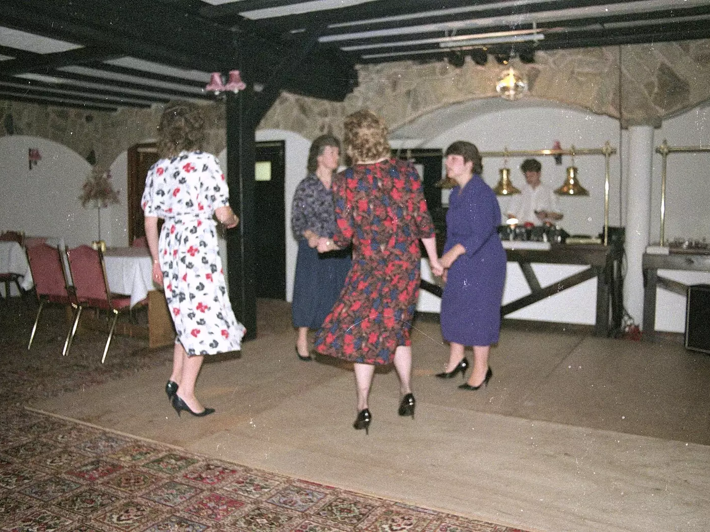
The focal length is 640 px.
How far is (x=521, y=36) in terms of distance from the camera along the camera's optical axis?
612 cm

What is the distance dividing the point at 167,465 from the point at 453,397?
1790mm

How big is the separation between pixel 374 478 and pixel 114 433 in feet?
4.87

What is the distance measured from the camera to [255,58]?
5.94 meters

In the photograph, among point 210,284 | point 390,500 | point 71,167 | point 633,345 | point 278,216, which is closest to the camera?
point 390,500

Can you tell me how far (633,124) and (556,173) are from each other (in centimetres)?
181

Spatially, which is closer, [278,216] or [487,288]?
[487,288]

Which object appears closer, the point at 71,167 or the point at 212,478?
the point at 212,478

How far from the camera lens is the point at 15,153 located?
958 cm

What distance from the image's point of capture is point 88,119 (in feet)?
33.3

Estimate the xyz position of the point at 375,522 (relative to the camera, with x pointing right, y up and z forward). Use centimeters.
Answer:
(8, -97, 242)

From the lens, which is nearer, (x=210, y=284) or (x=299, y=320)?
(x=210, y=284)

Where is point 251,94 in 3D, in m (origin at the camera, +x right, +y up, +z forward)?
(-0.95, 1.57, 5.85)

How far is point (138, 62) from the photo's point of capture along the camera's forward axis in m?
7.16

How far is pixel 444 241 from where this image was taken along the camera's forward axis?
21.4ft

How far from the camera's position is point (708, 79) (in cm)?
595

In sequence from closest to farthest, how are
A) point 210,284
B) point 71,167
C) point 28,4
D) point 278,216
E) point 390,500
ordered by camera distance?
point 390,500 < point 210,284 < point 28,4 < point 278,216 < point 71,167

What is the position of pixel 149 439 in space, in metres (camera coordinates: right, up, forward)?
(-1.06, -0.89, 3.29)

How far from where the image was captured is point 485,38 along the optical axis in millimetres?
6223

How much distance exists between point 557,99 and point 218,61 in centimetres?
342

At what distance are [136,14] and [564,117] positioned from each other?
533 centimetres

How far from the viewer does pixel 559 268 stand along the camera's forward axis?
21.8ft

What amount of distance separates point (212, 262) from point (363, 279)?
2.80 feet
